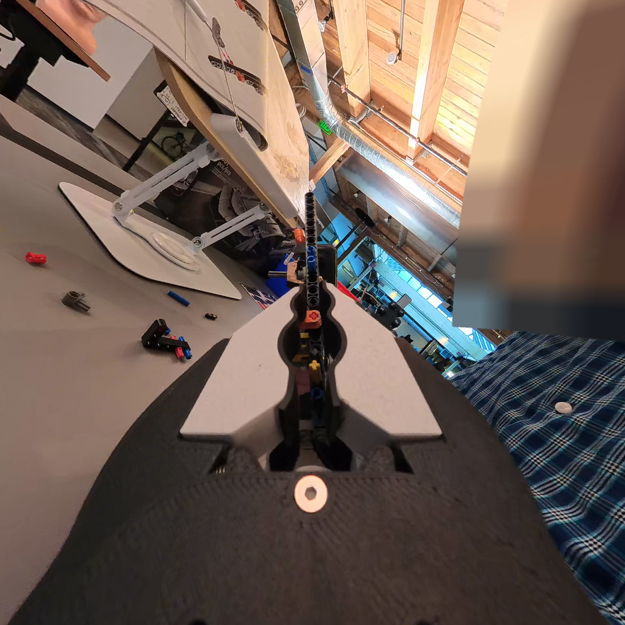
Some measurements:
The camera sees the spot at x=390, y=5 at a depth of 2.9 metres.
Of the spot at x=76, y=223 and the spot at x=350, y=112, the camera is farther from the spot at x=350, y=112.
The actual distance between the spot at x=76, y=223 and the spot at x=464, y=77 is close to 4.1 metres.
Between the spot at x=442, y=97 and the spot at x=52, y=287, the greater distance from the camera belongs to the spot at x=442, y=97.
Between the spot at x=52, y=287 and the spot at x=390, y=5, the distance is 4.4 metres.
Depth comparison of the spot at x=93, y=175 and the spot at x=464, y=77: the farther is the spot at x=464, y=77.
